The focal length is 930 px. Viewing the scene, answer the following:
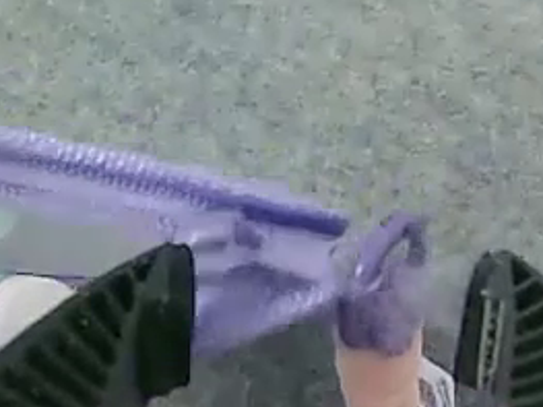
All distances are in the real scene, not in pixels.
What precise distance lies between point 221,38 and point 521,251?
6.04 inches

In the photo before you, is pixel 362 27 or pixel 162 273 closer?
pixel 162 273

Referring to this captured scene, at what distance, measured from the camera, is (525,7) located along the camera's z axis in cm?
38.0

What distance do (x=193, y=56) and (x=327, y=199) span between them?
0.092 metres

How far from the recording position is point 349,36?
38.3 cm

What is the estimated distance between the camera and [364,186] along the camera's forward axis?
345 millimetres

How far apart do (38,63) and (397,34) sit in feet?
0.504

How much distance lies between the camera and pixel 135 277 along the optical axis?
12.2cm

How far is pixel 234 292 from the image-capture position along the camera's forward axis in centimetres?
15.7

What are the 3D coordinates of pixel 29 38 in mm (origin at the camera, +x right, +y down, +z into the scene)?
(-106, -73, 405)

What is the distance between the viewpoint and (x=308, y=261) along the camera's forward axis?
0.156 metres

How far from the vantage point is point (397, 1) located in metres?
0.390

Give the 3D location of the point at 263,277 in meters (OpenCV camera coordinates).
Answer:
(-0.001, 0.012, 0.156)

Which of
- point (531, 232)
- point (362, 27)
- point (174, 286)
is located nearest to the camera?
point (174, 286)

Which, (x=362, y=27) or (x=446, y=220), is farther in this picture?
(x=362, y=27)

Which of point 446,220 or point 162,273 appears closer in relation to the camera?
point 162,273

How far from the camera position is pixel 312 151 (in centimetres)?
35.6

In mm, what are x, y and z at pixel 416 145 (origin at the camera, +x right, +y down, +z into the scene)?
(55, -22, 352)

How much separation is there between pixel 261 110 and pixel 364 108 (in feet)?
0.135

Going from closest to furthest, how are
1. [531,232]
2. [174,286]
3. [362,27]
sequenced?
[174,286] → [531,232] → [362,27]

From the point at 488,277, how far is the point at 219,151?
243 millimetres

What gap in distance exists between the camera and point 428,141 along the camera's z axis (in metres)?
0.352
